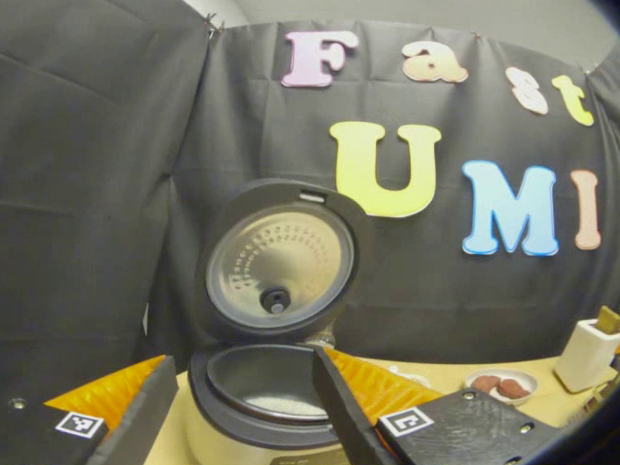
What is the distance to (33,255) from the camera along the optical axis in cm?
45.6

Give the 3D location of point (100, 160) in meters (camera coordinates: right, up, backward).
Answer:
(-0.559, 0.219, -0.622)

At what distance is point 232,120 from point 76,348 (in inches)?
38.12

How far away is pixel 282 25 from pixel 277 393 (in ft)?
4.79

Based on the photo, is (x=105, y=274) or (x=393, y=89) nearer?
(x=105, y=274)

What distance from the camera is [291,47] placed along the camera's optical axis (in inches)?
38.83

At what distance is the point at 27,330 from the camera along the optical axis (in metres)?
0.42

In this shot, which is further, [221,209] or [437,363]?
[437,363]

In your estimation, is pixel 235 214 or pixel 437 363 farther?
pixel 437 363

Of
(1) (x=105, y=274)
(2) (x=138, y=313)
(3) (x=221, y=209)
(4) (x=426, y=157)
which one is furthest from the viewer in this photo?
(4) (x=426, y=157)

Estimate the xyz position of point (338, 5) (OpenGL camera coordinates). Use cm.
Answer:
(41.9, 221.6, -184.7)

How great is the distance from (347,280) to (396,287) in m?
0.44

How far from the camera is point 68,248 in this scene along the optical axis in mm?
548

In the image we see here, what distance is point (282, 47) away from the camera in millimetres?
989

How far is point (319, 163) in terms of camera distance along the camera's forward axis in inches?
35.47

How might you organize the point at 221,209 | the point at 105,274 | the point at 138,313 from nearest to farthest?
the point at 221,209 → the point at 105,274 → the point at 138,313

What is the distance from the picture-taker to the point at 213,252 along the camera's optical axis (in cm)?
33.9

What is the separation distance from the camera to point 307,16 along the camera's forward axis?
6.741ft

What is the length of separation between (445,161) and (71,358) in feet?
4.21

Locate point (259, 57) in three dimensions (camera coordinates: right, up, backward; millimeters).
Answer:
(-166, 800, -976)

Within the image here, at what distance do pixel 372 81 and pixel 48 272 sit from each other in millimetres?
1224

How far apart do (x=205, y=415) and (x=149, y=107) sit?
0.96 metres

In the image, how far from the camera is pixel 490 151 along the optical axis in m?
0.82
